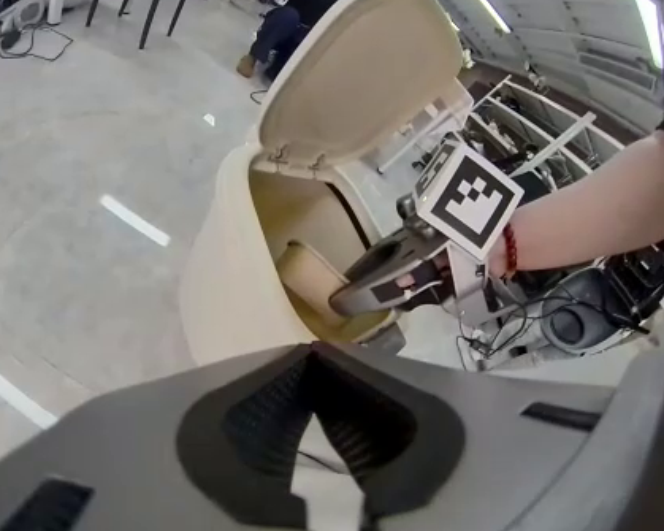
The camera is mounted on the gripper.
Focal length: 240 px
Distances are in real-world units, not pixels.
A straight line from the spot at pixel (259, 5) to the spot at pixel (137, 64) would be three hundred thirty-five centimetres long.
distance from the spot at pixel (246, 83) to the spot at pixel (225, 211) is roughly one hundred twenty-nine centimetres
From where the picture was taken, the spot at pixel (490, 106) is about three hundred ten centimetres away.
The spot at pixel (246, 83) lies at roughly one hundred one centimetres from the camera.
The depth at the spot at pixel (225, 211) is twenty centimetres.
